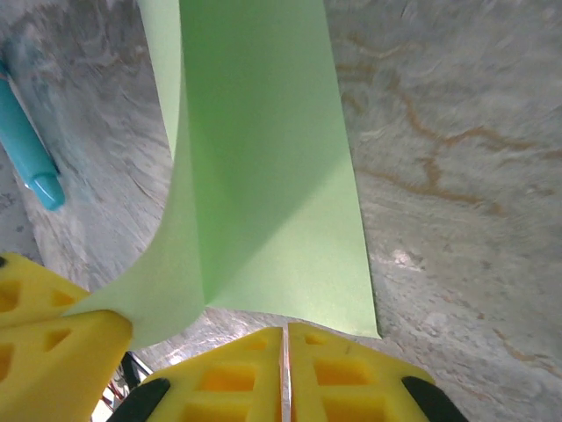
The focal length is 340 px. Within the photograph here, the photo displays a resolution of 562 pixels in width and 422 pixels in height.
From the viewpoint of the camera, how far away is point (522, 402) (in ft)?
0.301

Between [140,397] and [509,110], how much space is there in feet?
0.311

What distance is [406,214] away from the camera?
101 mm

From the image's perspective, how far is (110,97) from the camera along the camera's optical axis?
0.726 ft

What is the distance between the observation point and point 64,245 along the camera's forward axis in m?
0.454

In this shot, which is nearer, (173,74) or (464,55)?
(464,55)

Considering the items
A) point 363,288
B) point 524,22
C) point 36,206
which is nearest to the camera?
point 524,22

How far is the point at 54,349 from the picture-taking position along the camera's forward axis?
0.278 feet

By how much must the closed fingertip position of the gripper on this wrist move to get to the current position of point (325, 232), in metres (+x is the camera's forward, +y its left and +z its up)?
(0.031, -0.015, 0.028)

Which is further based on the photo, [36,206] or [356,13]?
[36,206]

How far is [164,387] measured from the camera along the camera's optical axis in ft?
0.203

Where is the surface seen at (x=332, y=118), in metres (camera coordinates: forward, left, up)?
(0.109, -0.016, 0.030)

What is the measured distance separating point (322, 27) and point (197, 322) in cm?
18.9

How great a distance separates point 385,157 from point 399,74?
0.075 ft

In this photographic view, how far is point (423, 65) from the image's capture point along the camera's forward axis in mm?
86

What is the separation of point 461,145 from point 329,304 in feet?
0.250

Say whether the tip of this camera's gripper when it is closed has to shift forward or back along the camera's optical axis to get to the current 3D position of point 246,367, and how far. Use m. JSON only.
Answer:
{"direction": "back", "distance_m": 0.022}

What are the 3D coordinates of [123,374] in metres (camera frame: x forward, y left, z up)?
(0.387, 0.181, -0.186)

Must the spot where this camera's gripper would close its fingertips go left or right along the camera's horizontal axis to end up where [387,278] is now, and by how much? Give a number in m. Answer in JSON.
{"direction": "right", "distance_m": 0.033}

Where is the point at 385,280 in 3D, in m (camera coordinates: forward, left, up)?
(0.112, -0.034, -0.023)

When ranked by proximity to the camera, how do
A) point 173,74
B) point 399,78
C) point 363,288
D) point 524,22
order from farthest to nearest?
point 173,74 > point 363,288 > point 399,78 > point 524,22

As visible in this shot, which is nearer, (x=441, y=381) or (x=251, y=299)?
(x=441, y=381)

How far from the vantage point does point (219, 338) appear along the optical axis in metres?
0.208

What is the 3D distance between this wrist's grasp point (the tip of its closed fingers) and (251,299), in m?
0.079

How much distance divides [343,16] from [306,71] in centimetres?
2.0

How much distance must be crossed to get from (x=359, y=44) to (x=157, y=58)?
11.5 cm

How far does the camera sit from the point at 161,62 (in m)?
0.168
